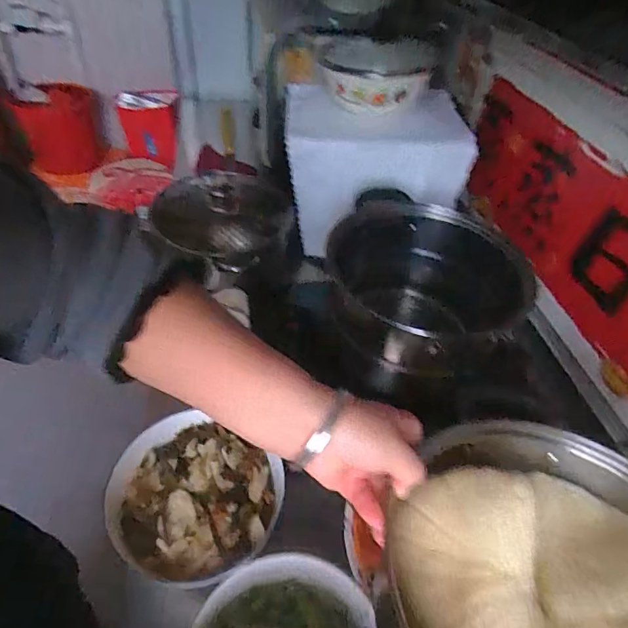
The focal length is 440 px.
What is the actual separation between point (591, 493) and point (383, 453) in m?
0.212

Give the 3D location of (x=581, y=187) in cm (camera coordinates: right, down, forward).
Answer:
(37.9, -17.9, 62.1)

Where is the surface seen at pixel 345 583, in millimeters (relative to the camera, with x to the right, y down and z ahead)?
(30, 251, 409)

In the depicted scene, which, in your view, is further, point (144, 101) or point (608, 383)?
point (144, 101)

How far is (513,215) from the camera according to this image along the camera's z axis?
0.762 meters

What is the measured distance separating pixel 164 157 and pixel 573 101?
1844 mm

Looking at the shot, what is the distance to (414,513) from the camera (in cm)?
32.2

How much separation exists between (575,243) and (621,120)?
0.977 feet

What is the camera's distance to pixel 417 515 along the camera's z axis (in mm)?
320

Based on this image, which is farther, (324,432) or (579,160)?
(579,160)

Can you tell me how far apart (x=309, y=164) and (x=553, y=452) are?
566 mm

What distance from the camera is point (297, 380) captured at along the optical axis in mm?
302

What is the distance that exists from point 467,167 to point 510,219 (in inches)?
5.00

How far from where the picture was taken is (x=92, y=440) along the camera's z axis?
0.712 meters

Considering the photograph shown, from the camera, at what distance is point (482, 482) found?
311 millimetres

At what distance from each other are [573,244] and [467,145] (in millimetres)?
228

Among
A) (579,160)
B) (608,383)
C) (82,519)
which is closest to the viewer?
(608,383)

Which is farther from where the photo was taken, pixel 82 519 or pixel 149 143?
pixel 149 143

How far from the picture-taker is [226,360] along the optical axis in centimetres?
30.0

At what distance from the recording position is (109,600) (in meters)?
0.698

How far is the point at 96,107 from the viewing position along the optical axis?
6.093 feet

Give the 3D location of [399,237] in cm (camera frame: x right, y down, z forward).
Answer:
(12.9, -11.5, 66.2)

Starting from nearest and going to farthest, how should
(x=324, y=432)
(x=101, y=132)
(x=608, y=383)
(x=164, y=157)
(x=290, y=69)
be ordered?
(x=324, y=432) → (x=608, y=383) → (x=290, y=69) → (x=101, y=132) → (x=164, y=157)
